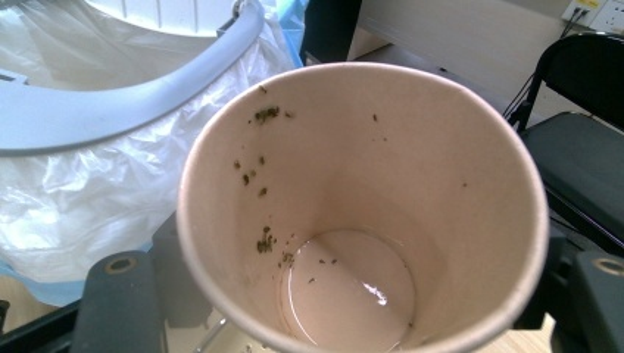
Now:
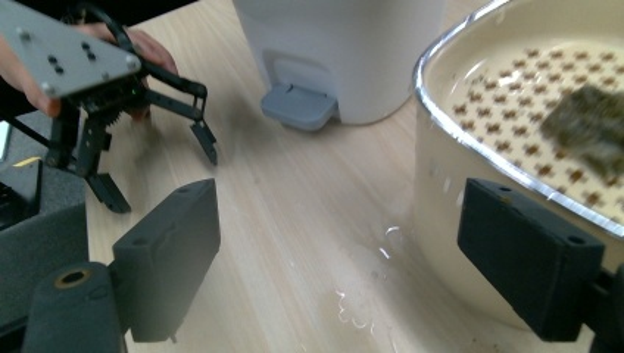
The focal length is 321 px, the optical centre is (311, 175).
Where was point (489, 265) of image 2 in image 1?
on the gripper
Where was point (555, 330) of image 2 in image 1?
on the gripper
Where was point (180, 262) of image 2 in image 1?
on the gripper
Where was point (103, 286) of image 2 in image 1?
on the gripper
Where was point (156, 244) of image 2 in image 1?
on the gripper
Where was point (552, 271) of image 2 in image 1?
on the gripper
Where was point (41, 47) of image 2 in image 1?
out of view
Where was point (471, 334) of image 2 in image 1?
out of view
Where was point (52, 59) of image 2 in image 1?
out of view
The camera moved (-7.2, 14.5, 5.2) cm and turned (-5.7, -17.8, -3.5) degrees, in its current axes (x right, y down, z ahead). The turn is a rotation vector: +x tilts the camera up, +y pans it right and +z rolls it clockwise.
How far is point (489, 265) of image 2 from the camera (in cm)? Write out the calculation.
Match in image 1: it moves with the camera, so can't triangulate
Depth ≈ 8.1 cm
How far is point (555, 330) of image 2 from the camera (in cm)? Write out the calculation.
Match in image 1: it moves with the camera, so can't triangulate
Depth ≈ 6.5 cm
